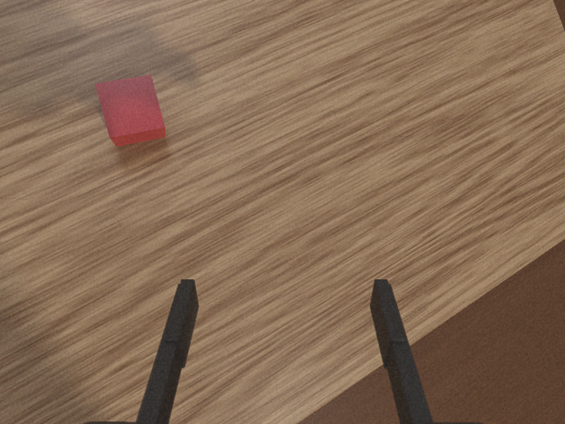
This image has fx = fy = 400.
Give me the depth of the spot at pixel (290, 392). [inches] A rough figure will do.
12

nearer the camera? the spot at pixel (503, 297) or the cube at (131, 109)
cube at (131, 109)

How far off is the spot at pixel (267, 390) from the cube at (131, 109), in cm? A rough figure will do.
21

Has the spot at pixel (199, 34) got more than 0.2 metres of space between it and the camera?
yes

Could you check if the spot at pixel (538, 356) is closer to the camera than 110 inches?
yes

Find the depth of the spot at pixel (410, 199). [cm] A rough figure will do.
32

